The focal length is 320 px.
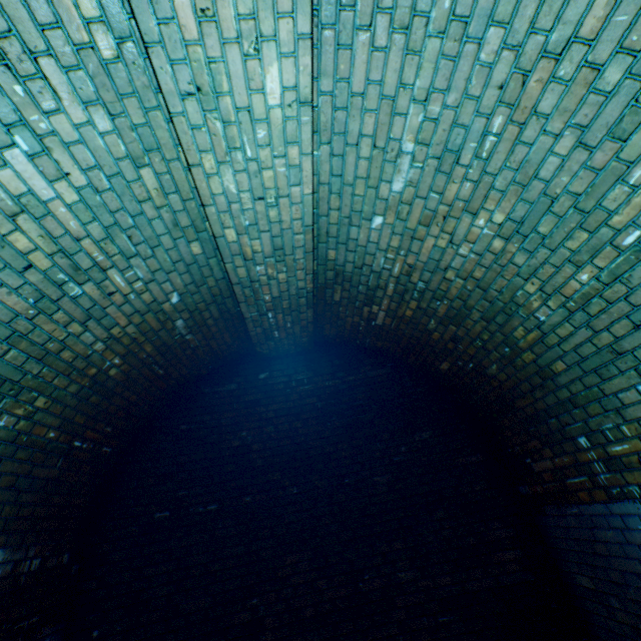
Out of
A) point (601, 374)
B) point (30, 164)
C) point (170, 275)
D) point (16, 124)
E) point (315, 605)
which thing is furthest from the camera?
point (315, 605)

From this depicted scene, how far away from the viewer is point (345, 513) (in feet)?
11.9

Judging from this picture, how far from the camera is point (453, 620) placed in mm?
3104

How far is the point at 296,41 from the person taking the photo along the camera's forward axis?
64.0 inches

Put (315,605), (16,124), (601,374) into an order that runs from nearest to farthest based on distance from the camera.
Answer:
(16,124), (601,374), (315,605)

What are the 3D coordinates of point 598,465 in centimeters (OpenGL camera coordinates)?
(214, -111, -246)

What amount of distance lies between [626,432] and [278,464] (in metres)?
3.25

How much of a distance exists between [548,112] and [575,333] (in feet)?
4.87

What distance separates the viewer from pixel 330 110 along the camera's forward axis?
202cm

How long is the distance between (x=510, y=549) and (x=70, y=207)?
4.79 metres

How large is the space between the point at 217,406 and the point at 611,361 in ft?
13.0

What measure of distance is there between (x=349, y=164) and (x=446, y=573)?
3988mm

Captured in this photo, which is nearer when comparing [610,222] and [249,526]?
[610,222]

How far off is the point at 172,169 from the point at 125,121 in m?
0.36

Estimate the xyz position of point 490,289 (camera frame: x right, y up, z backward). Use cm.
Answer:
(142, 26, -269)

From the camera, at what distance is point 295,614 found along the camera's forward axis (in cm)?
318

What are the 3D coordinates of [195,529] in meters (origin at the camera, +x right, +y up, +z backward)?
(-1.34, -2.25, -3.45)

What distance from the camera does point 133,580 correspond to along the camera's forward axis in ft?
10.3

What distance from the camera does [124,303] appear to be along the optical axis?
8.93ft

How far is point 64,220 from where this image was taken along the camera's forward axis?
201 centimetres

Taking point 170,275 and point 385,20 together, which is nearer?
point 385,20

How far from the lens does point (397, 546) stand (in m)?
3.44
